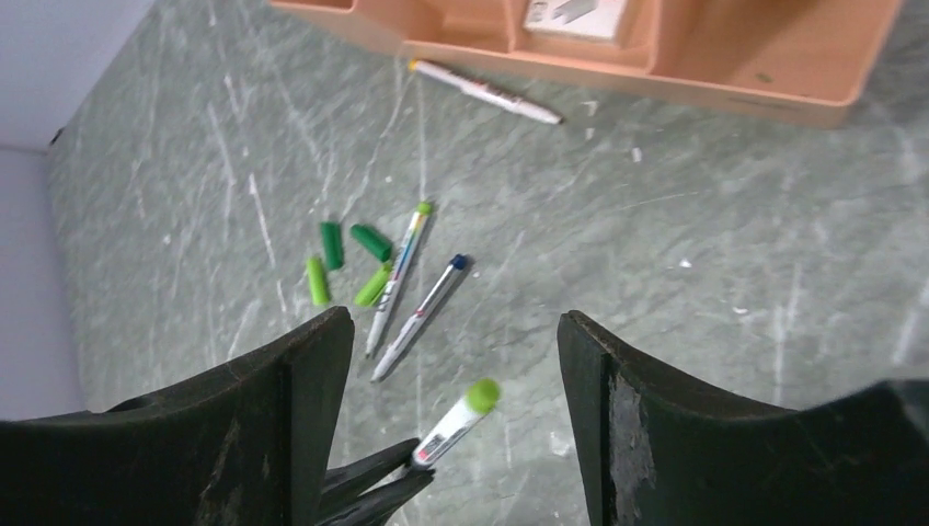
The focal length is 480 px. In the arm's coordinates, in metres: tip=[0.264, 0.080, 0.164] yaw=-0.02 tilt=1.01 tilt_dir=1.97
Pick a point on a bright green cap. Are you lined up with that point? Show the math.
Bright green cap: at (482, 397)
Where the gripper would land if lowered vertically: (609, 294)
Offset right in the picture ≈ 0.004 m
Offset up in the picture ≈ -0.026 m
Picture right, in the arm's axes = (cos(yaw), sin(yaw)) = (cos(-0.02), sin(-0.02)) = (1.000, -0.020)
Picture up, in the arm's axes = (-sin(yaw), cos(yaw)) = (0.020, 1.000)
Move = offset right * picture right + offset up * picture up = 0.004 * (1.000, -0.020) + (-0.026) * (0.020, 1.000) = (0.003, -0.026) m
New position = tip + move = (0.264, 0.080) + (0.003, -0.026) = (0.267, 0.054) m
Distance to move = sqrt(0.003^2 + (-0.026)^2) = 0.026 m
Lined up (within 0.02 m)? 0.026 >= 0.02, so no
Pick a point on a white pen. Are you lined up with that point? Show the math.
White pen: at (476, 88)
Where the gripper would land if lowered vertically: (609, 294)
Offset right in the picture ≈ -0.086 m
Offset up in the picture ≈ 0.136 m
Picture right, in the arm's axes = (cos(yaw), sin(yaw)) = (cos(-0.02), sin(-0.02)) = (1.000, -0.020)
Picture up, in the arm's axes = (-sin(yaw), cos(yaw)) = (0.020, 1.000)
Move = offset right * picture right + offset up * picture up = -0.086 * (1.000, -0.020) + 0.136 * (0.020, 1.000) = (-0.083, 0.138) m
New position = tip + move = (0.264, 0.080) + (-0.083, 0.138) = (0.181, 0.218) m
Distance to move = sqrt((-0.083)^2 + 0.138^2) = 0.161 m
Lined up (within 0.02 m)? 0.161 >= 0.02, so no
